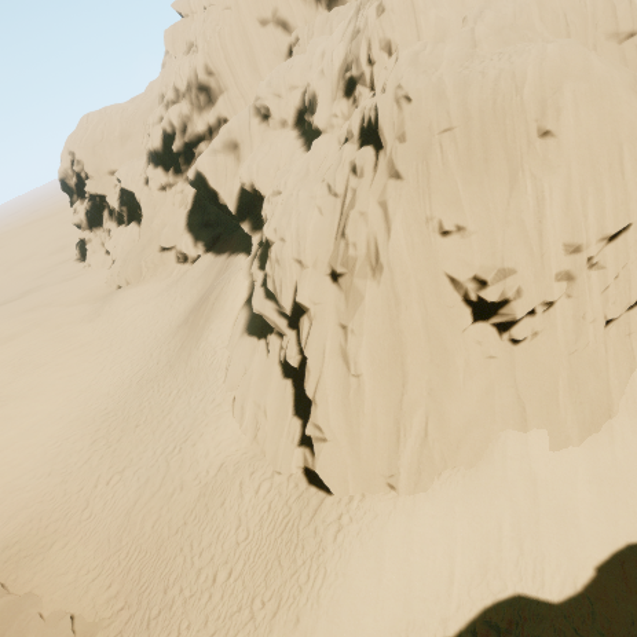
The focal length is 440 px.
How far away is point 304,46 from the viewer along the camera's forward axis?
33.8 metres

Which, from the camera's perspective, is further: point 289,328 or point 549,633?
point 289,328

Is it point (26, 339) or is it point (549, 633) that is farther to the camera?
point (26, 339)

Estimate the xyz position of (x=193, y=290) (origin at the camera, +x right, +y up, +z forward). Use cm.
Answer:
(-871, 180, 3276)

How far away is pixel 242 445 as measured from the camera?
17.2 metres

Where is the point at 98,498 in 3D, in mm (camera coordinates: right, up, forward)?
(-8534, -7164, 17873)

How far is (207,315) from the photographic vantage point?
83.8 ft

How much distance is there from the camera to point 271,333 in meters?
19.3

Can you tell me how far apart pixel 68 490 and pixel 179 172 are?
106 ft

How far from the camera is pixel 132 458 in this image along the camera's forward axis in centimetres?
1901

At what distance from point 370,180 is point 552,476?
1114 centimetres

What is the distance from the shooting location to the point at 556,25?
840 inches

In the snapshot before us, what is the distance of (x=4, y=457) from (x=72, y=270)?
51.2 m

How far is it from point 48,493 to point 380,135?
760 inches

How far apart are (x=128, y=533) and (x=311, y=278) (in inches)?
443

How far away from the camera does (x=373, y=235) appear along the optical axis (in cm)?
1427

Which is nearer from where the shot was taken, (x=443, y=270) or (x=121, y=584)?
(x=443, y=270)

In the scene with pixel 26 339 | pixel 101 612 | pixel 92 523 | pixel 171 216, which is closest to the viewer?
pixel 101 612

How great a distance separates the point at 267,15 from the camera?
35436mm

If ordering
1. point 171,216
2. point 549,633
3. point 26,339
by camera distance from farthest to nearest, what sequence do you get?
point 171,216
point 26,339
point 549,633

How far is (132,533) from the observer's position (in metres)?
16.0

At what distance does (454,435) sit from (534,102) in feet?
33.6

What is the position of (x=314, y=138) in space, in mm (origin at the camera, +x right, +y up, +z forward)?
(-60, 9624, 24691)
